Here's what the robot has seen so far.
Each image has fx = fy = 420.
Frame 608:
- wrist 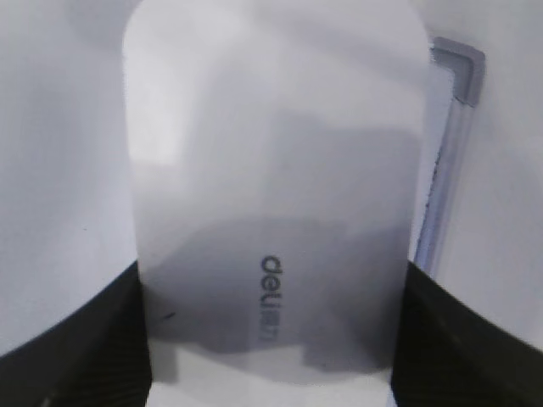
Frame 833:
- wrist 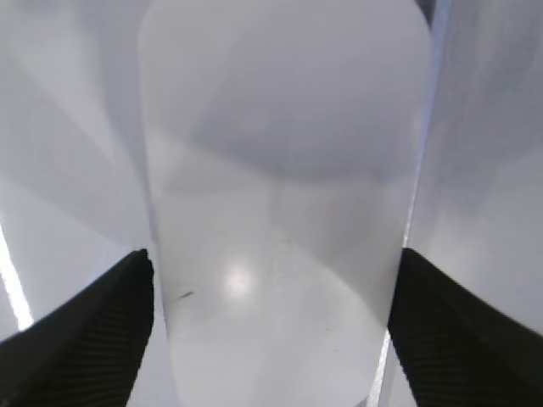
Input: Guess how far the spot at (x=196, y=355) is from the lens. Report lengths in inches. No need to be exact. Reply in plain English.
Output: Depth: 5in.
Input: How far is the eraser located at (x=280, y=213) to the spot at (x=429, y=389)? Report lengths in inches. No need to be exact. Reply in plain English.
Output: It comes to 2in.
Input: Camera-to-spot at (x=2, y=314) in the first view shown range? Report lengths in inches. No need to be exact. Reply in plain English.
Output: I'd estimate 11in.
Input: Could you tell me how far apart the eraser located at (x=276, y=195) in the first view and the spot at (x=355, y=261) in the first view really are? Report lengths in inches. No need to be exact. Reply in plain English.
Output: Around 1in.
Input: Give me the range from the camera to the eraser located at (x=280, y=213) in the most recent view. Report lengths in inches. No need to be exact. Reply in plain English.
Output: Looks like 4in.
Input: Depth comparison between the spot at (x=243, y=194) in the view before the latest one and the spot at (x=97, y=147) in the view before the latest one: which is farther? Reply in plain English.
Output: The spot at (x=97, y=147) in the view before the latest one sits farther back.
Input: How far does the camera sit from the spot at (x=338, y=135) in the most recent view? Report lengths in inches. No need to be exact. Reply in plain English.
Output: Approximately 4in.
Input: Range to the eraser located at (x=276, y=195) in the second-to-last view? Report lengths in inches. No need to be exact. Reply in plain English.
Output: Looks like 3in.
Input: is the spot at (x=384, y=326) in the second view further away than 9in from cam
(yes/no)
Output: no
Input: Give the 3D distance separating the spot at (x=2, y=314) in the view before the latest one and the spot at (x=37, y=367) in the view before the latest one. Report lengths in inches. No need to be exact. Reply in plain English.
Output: My estimate is 11in.
